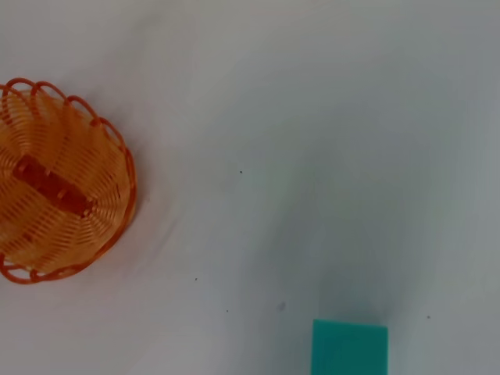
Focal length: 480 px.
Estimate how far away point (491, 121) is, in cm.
33.1
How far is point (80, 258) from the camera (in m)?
0.36
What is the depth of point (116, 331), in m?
0.34
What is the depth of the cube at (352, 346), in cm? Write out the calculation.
True span ≈ 4.3 cm
Edge pixels: (311, 346), (387, 346)
Span in pixels = 387 − 311 = 76 px
Depth = focal length × true span ÷ span in pixels = 480 × 4.3 ÷ 76 = 27.2 cm
